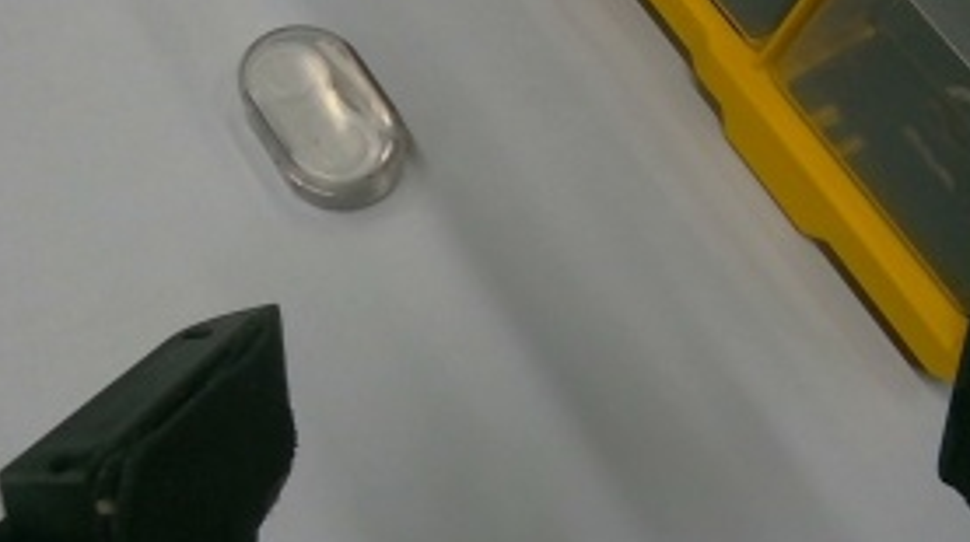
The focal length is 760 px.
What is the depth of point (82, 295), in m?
0.222
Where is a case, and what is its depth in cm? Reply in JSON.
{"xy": [323, 113], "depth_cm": 24.2}
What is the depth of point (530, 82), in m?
0.289
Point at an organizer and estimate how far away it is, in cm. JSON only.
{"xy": [775, 96], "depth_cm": 28.0}
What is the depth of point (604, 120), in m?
0.290
